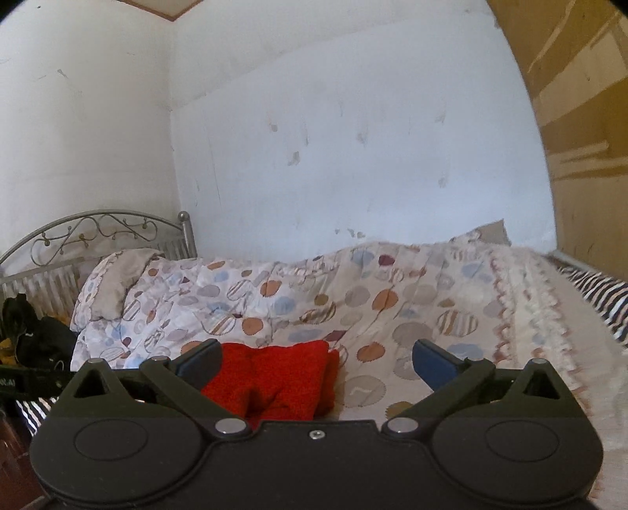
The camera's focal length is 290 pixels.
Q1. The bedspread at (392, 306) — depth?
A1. About 0.56 meters.

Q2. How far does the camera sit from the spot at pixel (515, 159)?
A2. About 1.13 meters.

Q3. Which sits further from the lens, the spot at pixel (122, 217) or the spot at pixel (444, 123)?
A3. The spot at pixel (122, 217).

